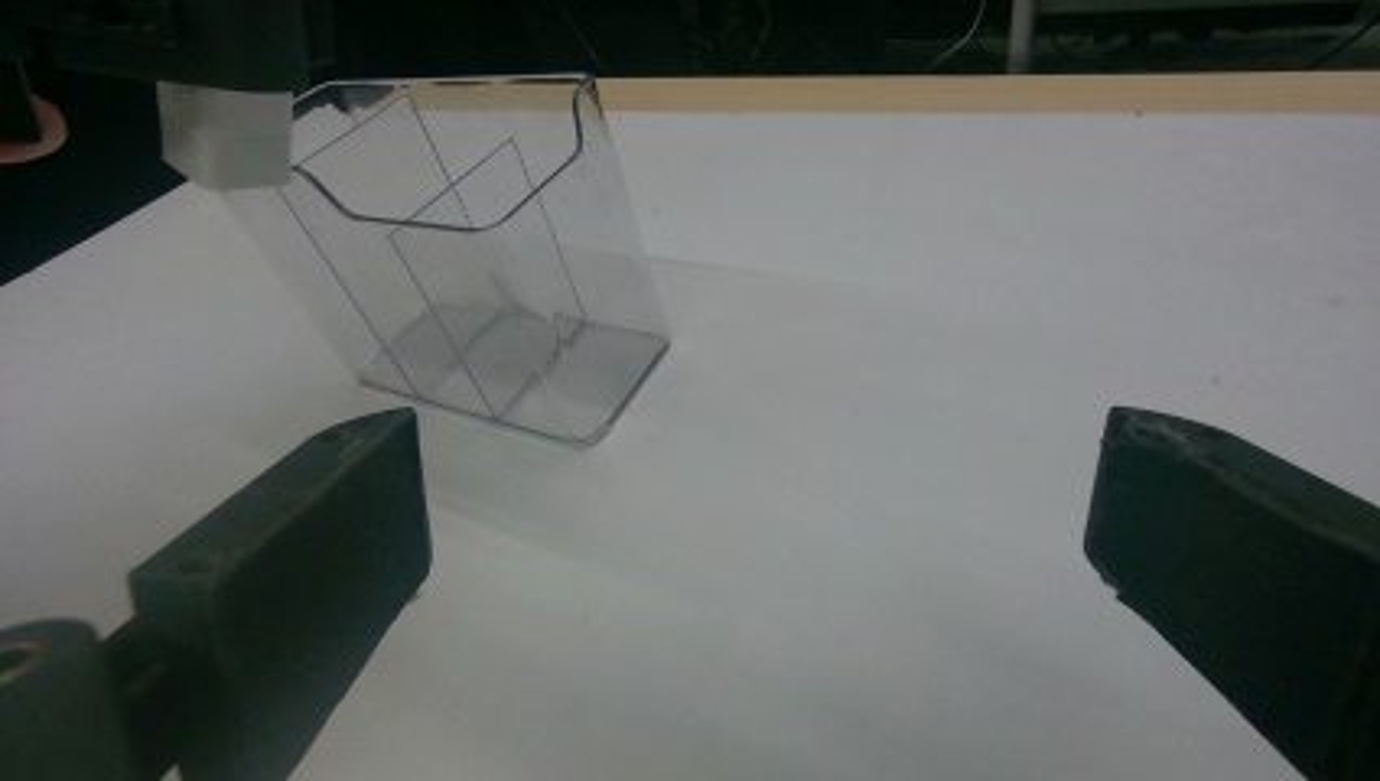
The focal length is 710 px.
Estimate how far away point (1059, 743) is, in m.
0.145
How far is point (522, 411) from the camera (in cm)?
24.6
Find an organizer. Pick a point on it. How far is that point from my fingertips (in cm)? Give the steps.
Where the fingertips would meet: at (744, 431), depth ≈ 11.2 cm
Organizer: at (444, 232), depth ≈ 18.4 cm
Forward = object depth − fingertip depth = 18.4 − 11.2 = 7.2 cm
Right of the fingertips ≈ -7.3 cm
Down from the fingertips ≈ -4.8 cm
Total distance = √(forward² + right² + down²) = √(7.2² + (-7.3)² + (-4.8)²) = 11.3 cm
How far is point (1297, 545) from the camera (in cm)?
6.3
